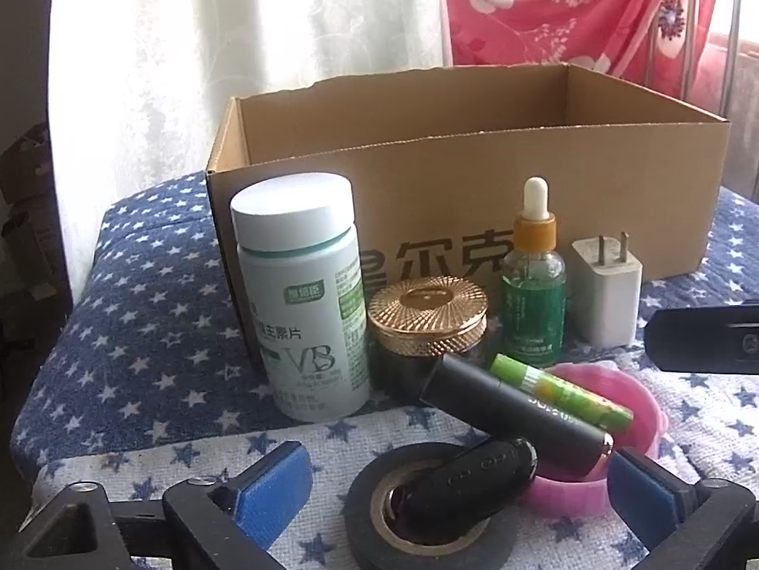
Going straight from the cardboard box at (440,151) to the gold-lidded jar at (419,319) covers 82 millimetres.
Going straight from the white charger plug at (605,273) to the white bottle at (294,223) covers 153 millimetres.
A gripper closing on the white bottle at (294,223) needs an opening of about 47 millimetres.
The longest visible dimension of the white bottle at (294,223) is 107 millimetres.
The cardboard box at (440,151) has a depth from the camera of 252 millimetres.
